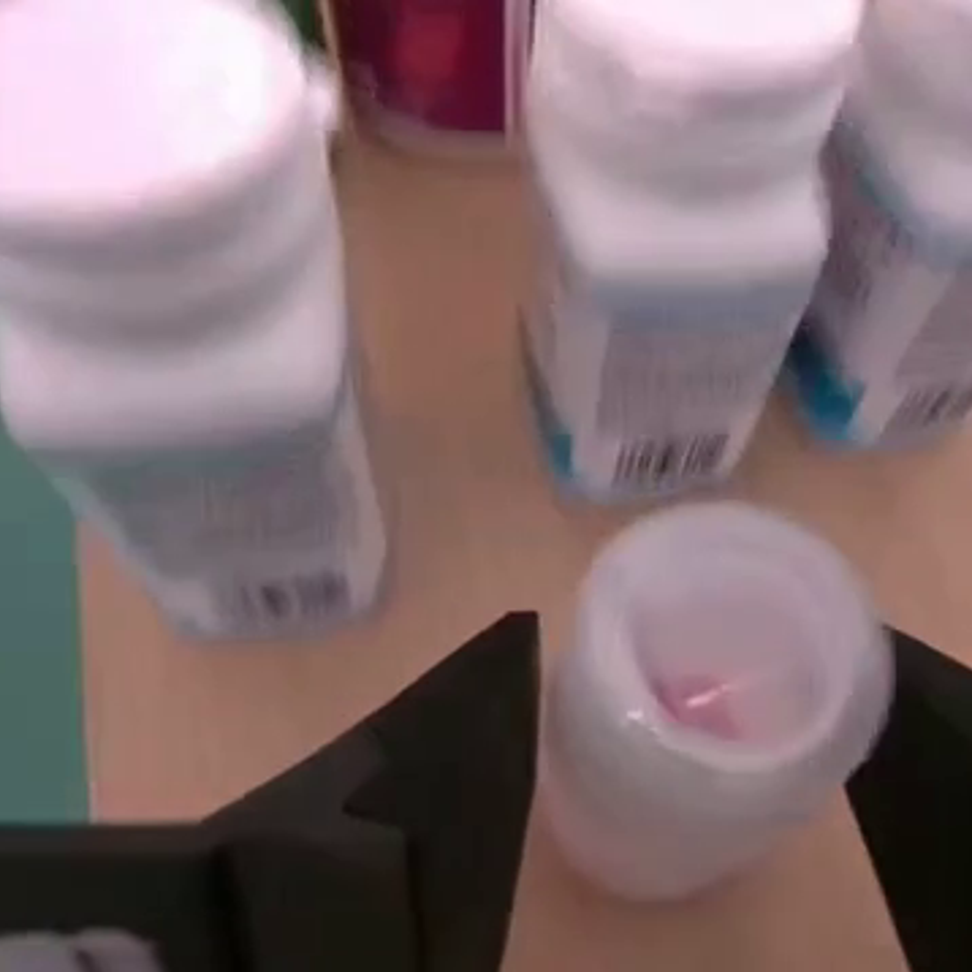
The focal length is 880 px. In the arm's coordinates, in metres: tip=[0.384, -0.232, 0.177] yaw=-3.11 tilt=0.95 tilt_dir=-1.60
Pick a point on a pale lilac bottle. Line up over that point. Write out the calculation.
Pale lilac bottle: pixel (704, 652)
Going straight down, the gripper lands at: (679, 641)
Error right in the picture ~ 0.000 m
Error up in the picture ~ -0.008 m
Picture right, in the arm's axes = (cos(yaw), sin(yaw)) = (cos(-3.11), sin(-3.11)) = (-1.000, -0.032)
Picture up, in the arm's axes = (-sin(yaw), cos(yaw)) = (0.032, -1.000)
Move = error right * picture right + error up * picture up = 0.000 * (-1.000, -0.032) + (-0.008) * (0.032, -1.000) = (0.000, 0.008) m
New position = tip + move = (0.384, -0.232) + (0.000, 0.008) = (0.384, -0.224) m
Distance to move = sqrt(0.000**2 + 0.008**2) = 0.008 m
Lined up to begin with (within 0.02 m)? 0.008 < 0.02, so yes
